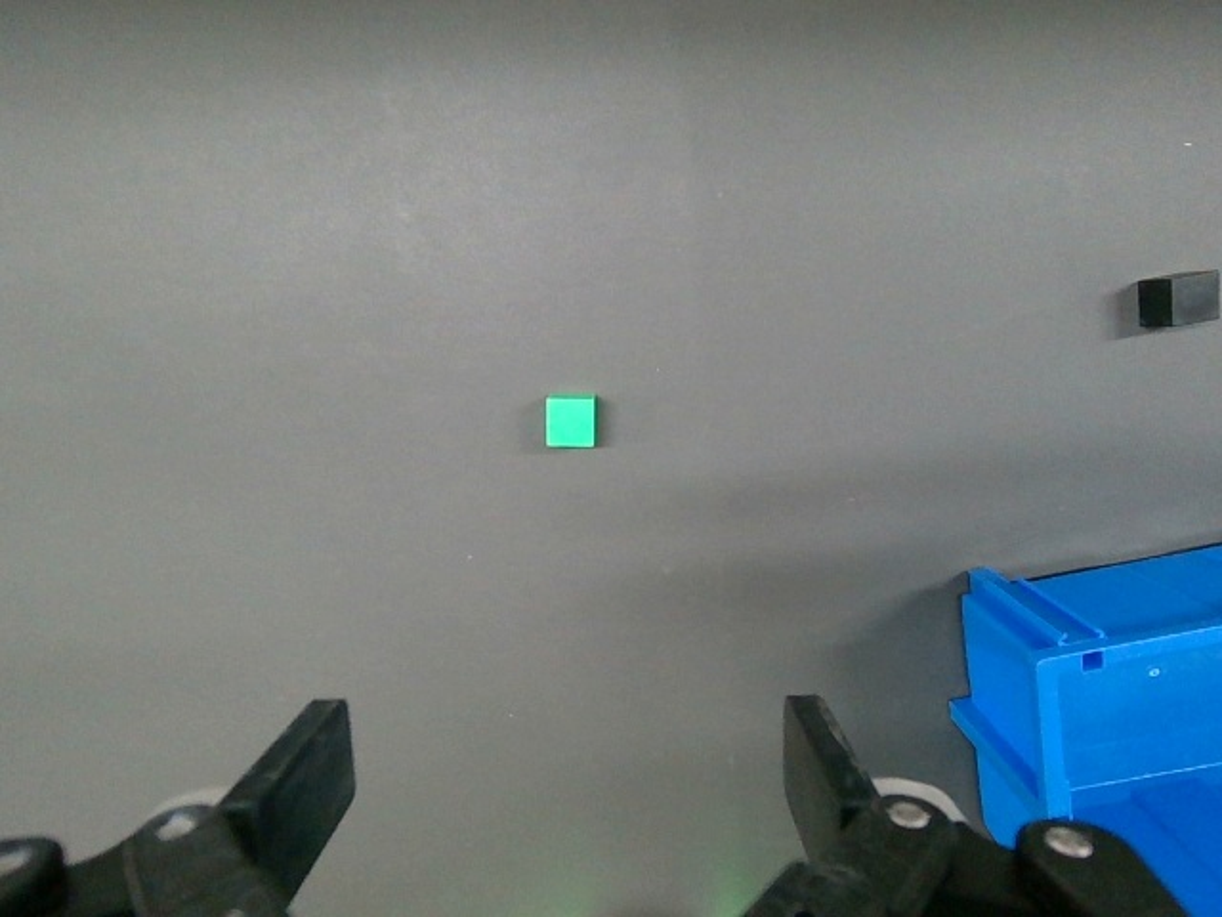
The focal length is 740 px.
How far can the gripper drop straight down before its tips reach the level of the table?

Roughly 420 millimetres

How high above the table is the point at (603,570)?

Roughly 0 millimetres

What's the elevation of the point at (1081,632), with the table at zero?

Roughly 128 millimetres

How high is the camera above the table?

Roughly 568 millimetres

